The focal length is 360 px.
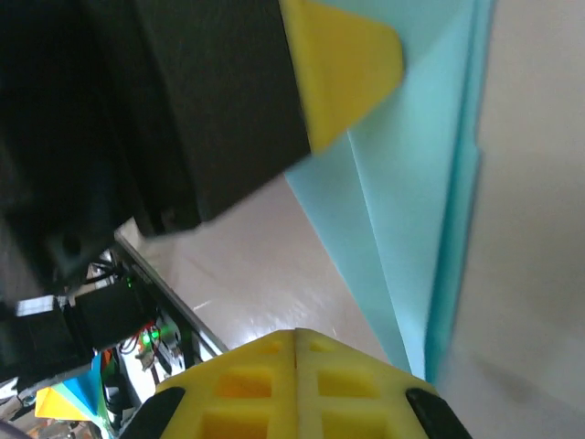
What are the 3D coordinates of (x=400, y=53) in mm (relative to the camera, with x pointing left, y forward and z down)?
(-30, 98, -46)

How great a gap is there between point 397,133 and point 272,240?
0.292 ft

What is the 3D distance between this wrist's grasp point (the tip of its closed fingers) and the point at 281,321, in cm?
10.6

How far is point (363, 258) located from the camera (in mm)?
137

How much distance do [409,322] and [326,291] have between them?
4.1 centimetres

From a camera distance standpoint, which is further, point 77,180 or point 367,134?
point 367,134

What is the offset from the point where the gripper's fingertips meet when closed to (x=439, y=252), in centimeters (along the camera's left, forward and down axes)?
(-4.5, 1.7, -2.3)

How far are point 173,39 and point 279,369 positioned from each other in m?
0.072

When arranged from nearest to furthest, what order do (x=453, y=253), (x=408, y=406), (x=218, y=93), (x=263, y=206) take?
(x=408, y=406)
(x=218, y=93)
(x=453, y=253)
(x=263, y=206)

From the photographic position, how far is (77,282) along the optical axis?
3.31 inches

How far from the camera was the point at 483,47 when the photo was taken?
0.087 metres

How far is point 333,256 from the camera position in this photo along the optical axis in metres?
0.150

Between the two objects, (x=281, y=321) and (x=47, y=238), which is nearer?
(x=47, y=238)

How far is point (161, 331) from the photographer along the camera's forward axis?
36.9 centimetres

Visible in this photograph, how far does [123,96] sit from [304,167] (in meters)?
0.077

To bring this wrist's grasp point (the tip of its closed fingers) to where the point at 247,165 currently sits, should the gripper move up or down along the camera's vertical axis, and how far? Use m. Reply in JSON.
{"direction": "up", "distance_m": 0.047}

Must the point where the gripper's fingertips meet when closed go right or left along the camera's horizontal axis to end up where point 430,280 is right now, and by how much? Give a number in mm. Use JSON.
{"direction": "right", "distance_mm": 44}

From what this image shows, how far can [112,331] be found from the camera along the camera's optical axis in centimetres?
34.9

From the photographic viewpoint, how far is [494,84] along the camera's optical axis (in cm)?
8.7

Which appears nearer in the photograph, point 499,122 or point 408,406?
point 408,406

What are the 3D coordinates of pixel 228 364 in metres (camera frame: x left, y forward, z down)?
(0.012, 0.072, 0.029)

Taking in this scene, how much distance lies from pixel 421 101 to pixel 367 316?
3.31 inches

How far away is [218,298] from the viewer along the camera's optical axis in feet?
0.829

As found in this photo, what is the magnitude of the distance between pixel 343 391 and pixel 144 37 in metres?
0.086

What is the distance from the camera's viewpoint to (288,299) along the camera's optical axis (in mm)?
185

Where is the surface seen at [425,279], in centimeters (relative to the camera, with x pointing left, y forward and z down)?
(-4.4, 11.8, 2.0)

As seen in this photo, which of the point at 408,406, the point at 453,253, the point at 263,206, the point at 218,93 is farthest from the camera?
the point at 263,206
